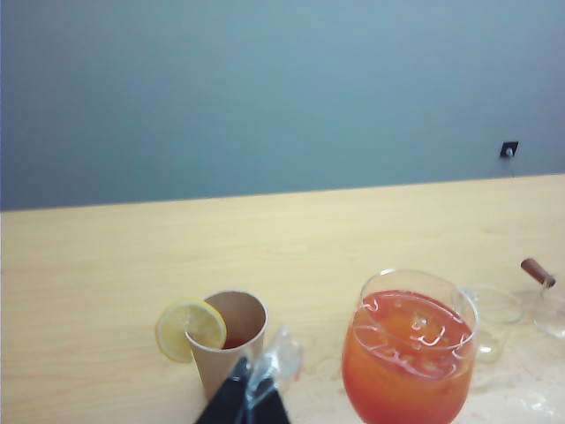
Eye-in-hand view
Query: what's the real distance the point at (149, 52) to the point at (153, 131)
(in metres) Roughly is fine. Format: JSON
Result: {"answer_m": 0.3}
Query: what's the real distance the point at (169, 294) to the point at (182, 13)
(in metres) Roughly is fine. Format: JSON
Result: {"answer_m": 1.4}
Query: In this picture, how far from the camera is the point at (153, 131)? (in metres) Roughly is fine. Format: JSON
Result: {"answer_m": 1.8}
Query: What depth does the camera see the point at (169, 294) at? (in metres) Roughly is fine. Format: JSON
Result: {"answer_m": 0.5}
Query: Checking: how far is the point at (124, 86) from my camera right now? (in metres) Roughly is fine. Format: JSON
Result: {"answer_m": 1.7}
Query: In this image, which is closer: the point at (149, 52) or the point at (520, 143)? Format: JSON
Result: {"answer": "point at (149, 52)"}
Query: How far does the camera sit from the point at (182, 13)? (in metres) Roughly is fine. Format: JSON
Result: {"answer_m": 1.6}
